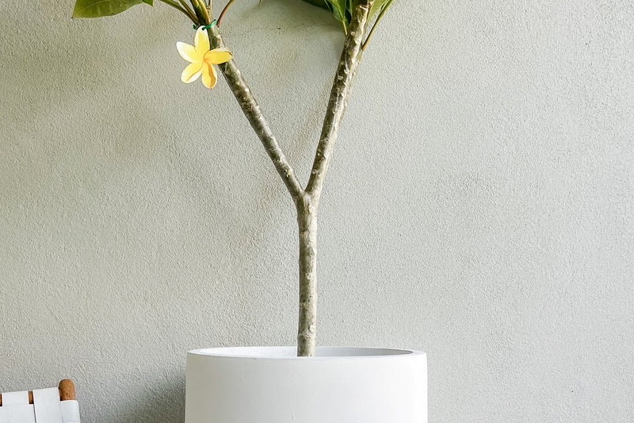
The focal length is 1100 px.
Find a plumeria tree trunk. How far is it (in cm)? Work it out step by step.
Position in the image: (318, 167)
Edges: (301, 352), (359, 3)
Apparent span = sqrt((359 - 301)**2 + (352 - 3)**2) = 354 px
Real span ~ 64.1 cm
Distance = focal length * real span / apparent span = 1100 * 64.1 / 354 = 199.2 cm
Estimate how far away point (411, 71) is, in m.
2.179
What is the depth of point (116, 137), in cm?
223.3
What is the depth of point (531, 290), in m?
2.203
